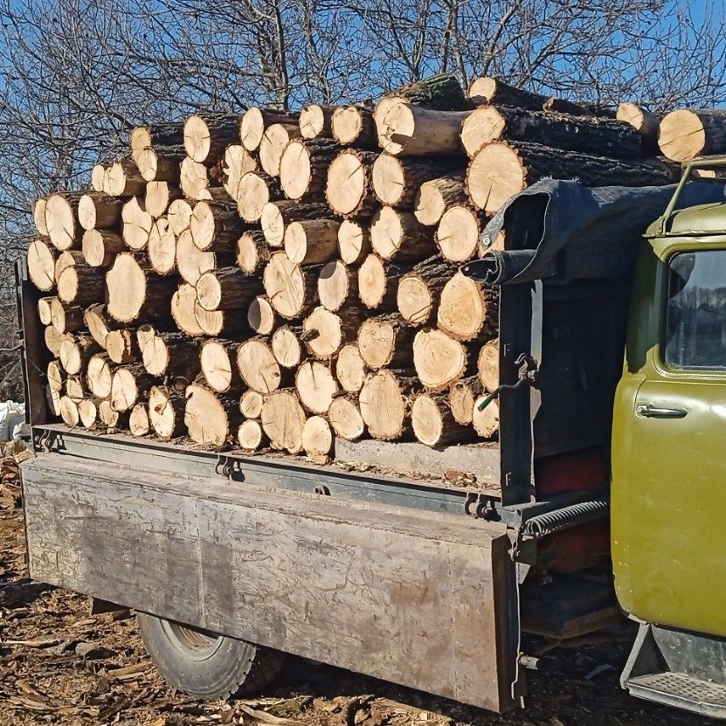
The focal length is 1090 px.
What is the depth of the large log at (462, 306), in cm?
409.4
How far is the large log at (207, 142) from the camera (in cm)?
530.9
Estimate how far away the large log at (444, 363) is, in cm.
423.0
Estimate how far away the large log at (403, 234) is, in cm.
450.4
